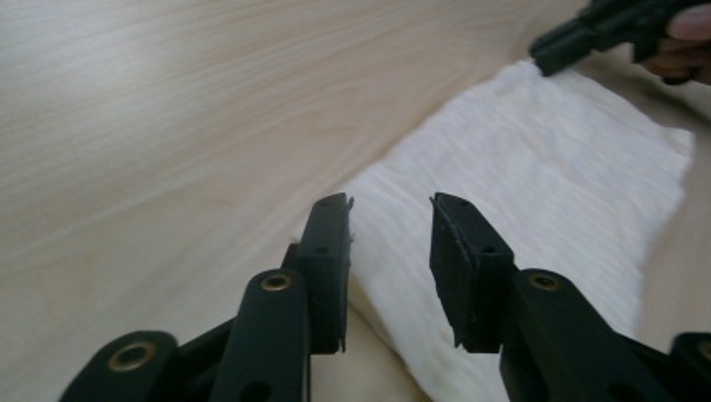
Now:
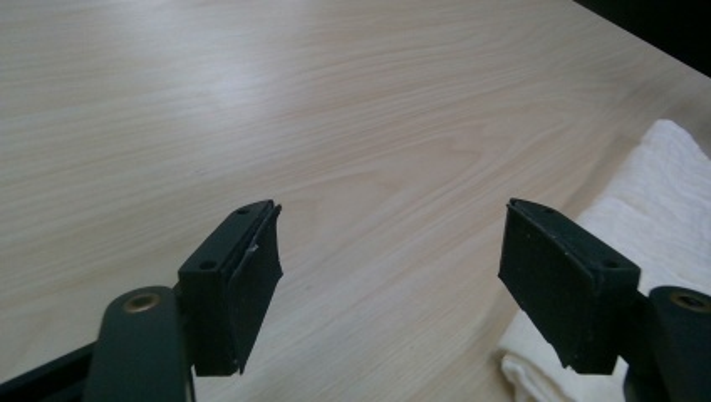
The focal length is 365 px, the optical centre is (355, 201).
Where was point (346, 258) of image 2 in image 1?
hidden
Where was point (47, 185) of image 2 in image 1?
out of view
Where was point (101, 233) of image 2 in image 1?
out of view
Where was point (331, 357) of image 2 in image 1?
out of view
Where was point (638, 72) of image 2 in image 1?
[534, 0]
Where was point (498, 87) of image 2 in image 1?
[378, 34]
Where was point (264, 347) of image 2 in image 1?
out of view
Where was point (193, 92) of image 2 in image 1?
out of view
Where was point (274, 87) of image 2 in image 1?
[29, 71]
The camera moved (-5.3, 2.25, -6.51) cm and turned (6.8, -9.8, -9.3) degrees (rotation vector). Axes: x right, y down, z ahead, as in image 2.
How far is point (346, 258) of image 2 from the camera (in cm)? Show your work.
Same point in image 1: hidden, so can't triangulate
Estimated depth: about 19.3 cm
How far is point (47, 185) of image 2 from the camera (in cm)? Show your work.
Same point in image 1: out of view, so can't triangulate
Estimated depth: about 18.3 cm
